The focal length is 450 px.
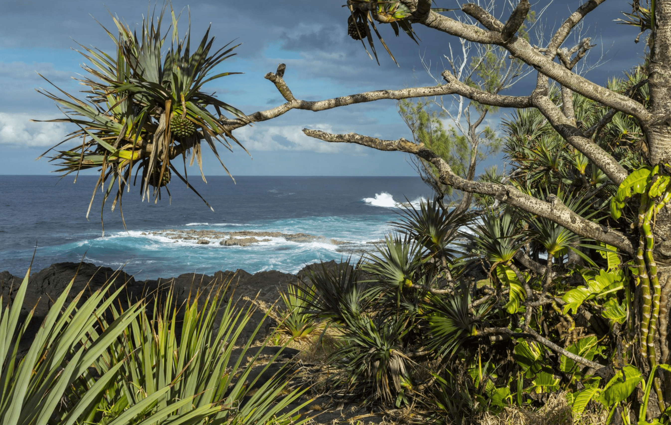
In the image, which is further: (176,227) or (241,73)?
(176,227)

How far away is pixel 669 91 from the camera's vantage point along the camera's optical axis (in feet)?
9.84

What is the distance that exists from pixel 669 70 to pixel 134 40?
3816mm

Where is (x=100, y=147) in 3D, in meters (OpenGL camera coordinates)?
(-1.77, 0.49, -3.41)

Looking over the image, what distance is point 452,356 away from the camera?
498cm

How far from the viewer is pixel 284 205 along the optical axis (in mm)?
71000

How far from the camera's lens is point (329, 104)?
3998mm

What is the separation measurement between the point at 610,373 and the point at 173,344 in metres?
3.32

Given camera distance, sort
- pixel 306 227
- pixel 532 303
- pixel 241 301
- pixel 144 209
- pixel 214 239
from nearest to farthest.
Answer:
pixel 532 303 → pixel 241 301 → pixel 214 239 → pixel 306 227 → pixel 144 209

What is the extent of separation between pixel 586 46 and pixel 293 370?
5.93 m

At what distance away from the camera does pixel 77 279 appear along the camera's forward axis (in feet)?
38.9

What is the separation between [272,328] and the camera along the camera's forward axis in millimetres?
9945

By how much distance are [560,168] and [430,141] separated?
7142 millimetres

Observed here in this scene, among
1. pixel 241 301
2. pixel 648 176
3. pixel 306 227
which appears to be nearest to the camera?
pixel 648 176

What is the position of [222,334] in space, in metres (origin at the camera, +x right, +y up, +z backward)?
(-0.61, -0.66, -2.45)

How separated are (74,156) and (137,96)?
0.69 meters

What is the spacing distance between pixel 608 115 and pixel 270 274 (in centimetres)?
1255

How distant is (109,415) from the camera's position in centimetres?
198

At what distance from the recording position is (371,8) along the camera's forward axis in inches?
110

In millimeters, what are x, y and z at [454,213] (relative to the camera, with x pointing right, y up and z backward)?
(1435, -14, -5465)

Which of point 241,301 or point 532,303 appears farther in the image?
point 241,301

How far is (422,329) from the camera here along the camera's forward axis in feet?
19.5
